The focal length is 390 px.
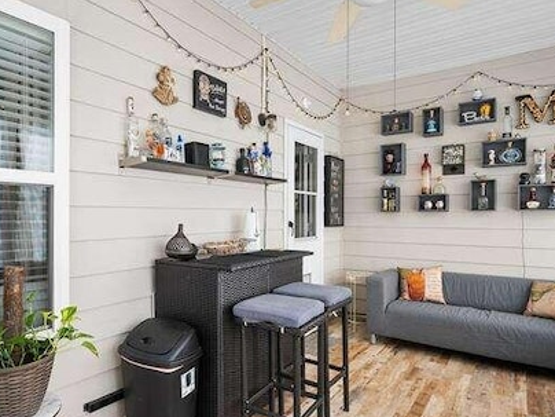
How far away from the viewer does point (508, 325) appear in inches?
139

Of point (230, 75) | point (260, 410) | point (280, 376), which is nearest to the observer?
point (260, 410)

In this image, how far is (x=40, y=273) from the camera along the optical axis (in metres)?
1.78

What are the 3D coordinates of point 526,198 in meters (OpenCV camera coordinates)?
(2.38, -0.10, 4.18)

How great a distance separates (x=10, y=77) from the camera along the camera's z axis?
64.9 inches

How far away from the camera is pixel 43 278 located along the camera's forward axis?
1.79 m

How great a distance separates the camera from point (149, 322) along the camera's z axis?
2144 mm

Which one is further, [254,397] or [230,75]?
[230,75]

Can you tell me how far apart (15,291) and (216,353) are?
109cm

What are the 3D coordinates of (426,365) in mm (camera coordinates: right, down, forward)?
(1252, 1346, 3605)

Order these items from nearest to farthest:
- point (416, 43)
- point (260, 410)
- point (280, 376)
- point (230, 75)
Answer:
point (260, 410) → point (280, 376) → point (230, 75) → point (416, 43)

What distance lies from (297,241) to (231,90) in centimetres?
172

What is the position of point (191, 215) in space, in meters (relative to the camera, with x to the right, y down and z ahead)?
(-0.61, 0.05, 2.69)

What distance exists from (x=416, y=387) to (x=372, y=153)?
2694 millimetres

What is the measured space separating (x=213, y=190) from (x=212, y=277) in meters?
0.94

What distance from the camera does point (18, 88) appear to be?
168 cm

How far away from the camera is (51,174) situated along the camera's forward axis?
70.3 inches

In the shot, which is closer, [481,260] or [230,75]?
[230,75]

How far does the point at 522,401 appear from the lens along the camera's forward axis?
9.87ft

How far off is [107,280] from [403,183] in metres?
3.65

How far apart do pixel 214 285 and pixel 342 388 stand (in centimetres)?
143

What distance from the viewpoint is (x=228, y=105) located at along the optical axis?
307 centimetres
